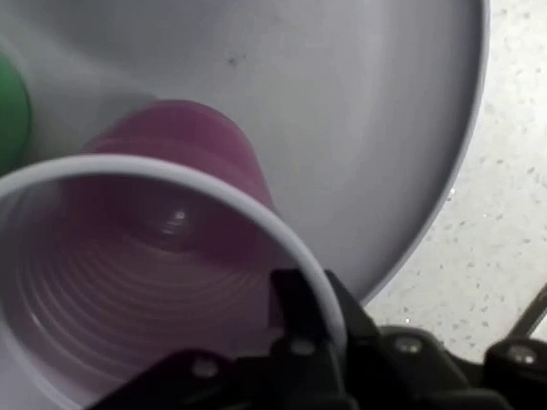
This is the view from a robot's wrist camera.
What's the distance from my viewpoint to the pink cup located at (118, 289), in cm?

The depth is 21.9 centimeters.

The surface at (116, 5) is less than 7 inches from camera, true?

No

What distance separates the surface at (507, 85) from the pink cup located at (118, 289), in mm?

Estimated: 168 millimeters.

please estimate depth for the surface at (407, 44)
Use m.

The camera is 0.268 meters from the surface at (407, 44).

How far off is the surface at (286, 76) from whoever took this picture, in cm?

About 26.7 centimeters from the camera.

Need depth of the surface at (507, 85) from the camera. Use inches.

Around 11.2 inches.

